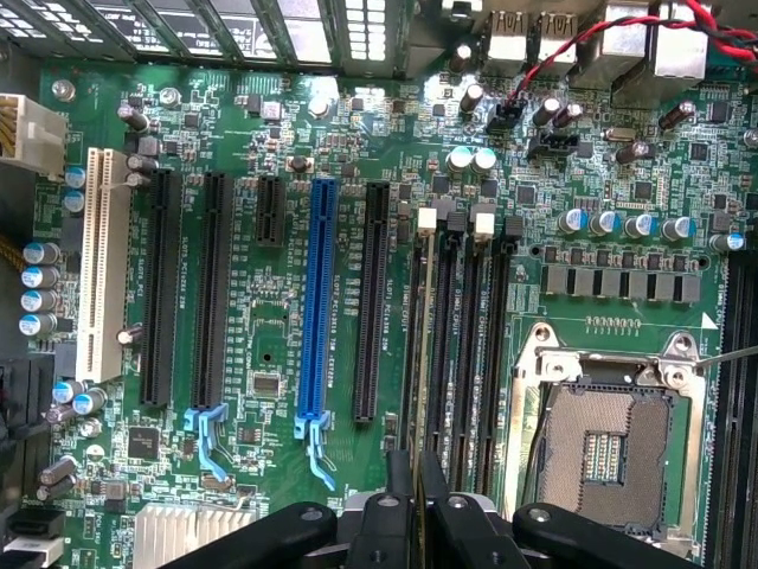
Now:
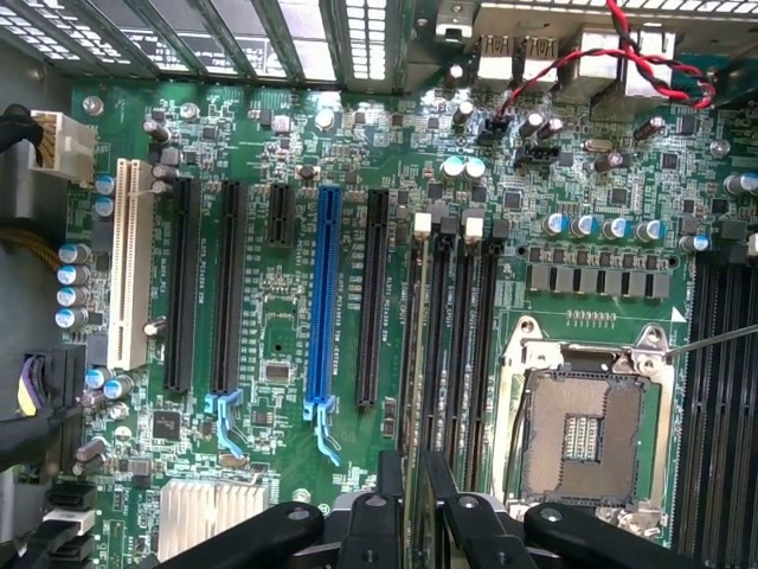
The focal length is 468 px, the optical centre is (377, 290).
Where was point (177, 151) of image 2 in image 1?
[156, 140]
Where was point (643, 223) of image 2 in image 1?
[670, 220]
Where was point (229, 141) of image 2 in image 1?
[213, 130]
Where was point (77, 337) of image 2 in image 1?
[45, 345]
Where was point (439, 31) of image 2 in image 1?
[446, 4]
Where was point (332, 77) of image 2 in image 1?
[327, 59]
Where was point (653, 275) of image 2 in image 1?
[681, 277]
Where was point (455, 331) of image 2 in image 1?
[463, 339]
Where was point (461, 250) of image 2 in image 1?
[469, 250]
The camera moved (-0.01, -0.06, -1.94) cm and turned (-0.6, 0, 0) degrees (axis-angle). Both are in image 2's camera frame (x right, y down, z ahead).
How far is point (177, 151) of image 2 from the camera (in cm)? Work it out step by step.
Match in image 1: (156, 140)
Lens distortion: small
Without the rotation = (156, 140) rotated by (0.6, 0, 0) degrees = (155, 135)
Shift in x = 155 − 177 = -22 px
Pixels from centre = 155 − 377 = -222 px
Depth = (focal length × move right − pixels from centre × move ahead) / shift = (468 × (-0.01) − (-222) × (-1.94)) / (-22) = (-4.68 − 430.68) / (-22) = -435.36 / (-22) = 19.8 cm
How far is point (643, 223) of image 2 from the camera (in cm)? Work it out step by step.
Match in image 1: (670, 220)
Lens distortion: small
Without the rotation = (670, 220) rotated by (0.6, 0, 0) degrees = (670, 215)
Shift in x = 670 − 643 = 27 px
Pixels from centre = 670 − 377 = 293 px
Depth = (focal length × move right − pixels from centre × move ahead) / shift = (468 × (-0.01) − 293 × (-1.94)) / 27 = (-4.68 − (-568.42)) / 27 = 563.74 / 27 = 20.9 cm
